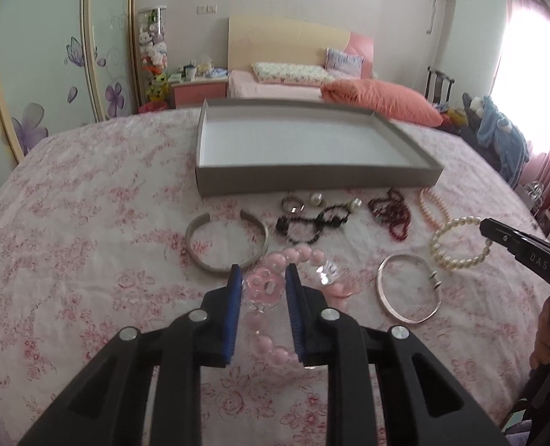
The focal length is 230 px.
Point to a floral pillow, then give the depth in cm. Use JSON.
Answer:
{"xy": [291, 72], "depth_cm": 157.2}

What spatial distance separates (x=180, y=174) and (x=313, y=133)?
0.687ft

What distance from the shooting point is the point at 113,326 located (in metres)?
0.122

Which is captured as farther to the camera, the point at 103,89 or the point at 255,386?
the point at 103,89

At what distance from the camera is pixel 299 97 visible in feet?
4.531

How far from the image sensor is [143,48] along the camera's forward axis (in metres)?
1.277

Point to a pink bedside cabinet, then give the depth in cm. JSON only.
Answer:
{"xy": [198, 93], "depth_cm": 161.2}

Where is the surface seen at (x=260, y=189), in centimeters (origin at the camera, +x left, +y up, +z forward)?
(1.4, 3.3, 22.8)

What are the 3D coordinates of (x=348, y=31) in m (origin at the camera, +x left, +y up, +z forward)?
(-0.768, 1.889, 1.638)

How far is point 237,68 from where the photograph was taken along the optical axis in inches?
69.28

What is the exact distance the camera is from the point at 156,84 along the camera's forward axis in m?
1.535

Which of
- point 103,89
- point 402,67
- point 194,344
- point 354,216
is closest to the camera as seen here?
point 194,344

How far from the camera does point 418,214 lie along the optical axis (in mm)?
241

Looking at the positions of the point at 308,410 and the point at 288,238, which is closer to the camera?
the point at 308,410

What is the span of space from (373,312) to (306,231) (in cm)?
9.1

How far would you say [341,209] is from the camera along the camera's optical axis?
230 mm

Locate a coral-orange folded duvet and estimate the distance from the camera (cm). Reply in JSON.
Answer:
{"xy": [378, 101], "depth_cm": 105.7}

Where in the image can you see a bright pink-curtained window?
(526, 63)

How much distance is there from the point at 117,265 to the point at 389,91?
1.487 m

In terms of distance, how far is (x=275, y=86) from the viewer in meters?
1.502

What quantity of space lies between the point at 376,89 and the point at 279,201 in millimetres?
1276

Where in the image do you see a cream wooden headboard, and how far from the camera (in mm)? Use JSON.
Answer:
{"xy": [287, 40], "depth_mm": 1641}
